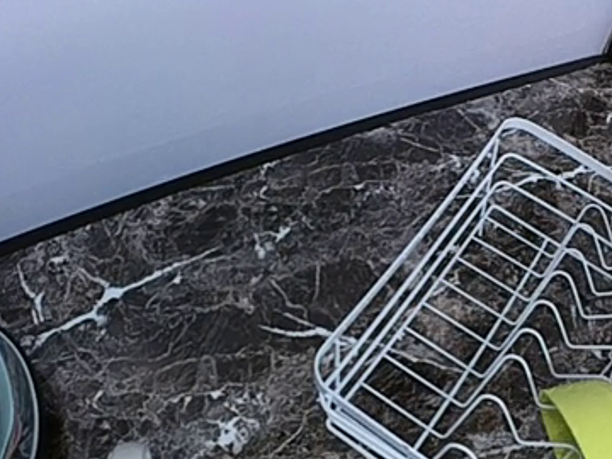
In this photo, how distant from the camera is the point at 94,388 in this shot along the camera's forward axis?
0.42 m

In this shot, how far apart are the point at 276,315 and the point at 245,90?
221mm

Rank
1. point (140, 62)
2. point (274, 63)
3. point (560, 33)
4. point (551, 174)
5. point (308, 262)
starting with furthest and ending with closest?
point (560, 33), point (551, 174), point (274, 63), point (308, 262), point (140, 62)

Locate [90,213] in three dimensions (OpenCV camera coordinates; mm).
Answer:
(-212, -17, 552)

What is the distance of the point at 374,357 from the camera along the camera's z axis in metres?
0.46

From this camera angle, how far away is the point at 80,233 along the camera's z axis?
1.689ft

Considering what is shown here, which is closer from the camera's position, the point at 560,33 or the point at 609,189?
the point at 609,189

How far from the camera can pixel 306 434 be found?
41.2cm

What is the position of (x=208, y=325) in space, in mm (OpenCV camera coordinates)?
(-79, 78, 465)

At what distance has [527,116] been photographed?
666 mm

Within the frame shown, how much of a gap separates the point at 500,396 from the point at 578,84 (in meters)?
0.48

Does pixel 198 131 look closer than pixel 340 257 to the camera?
No

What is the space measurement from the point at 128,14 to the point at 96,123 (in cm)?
10.8

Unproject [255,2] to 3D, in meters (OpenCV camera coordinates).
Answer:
(-0.041, -0.198, 0.483)

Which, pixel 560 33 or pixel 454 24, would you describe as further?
pixel 560 33

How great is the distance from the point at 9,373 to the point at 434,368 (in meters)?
0.32

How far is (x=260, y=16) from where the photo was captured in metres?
0.50

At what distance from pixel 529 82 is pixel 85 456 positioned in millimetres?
664

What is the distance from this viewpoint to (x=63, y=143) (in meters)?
0.49

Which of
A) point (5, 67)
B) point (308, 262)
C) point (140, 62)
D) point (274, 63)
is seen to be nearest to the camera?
point (5, 67)

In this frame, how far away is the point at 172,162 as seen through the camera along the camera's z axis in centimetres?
57.0

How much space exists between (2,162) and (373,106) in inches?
15.74

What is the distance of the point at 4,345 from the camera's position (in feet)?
1.27
